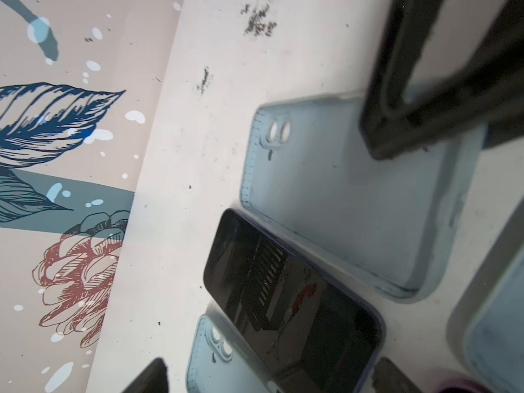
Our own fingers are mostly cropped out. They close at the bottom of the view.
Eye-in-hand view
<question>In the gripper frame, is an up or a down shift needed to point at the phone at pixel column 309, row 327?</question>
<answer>Down</answer>
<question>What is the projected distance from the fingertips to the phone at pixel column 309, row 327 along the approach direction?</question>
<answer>About 4.7 centimeters</answer>
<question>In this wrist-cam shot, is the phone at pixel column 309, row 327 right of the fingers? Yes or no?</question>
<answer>Yes</answer>
